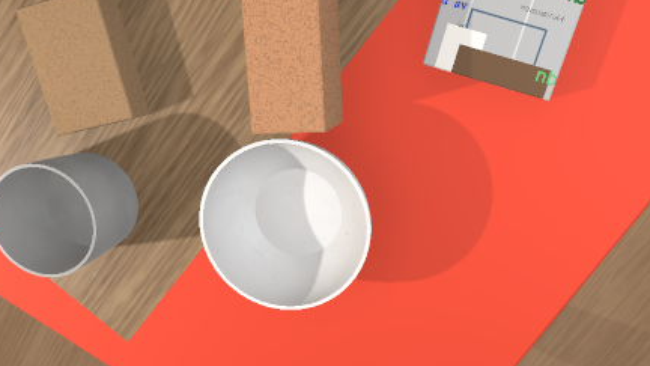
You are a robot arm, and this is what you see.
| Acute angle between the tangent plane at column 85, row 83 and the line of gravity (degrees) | 90 |
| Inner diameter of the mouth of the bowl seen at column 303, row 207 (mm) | 103 |
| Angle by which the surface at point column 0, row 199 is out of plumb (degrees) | 1 |
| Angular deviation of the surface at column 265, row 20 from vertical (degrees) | 90 |
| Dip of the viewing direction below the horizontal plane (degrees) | 75 |
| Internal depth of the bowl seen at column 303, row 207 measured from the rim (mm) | 39 |
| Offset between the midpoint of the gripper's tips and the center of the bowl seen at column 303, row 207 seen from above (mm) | 93 |
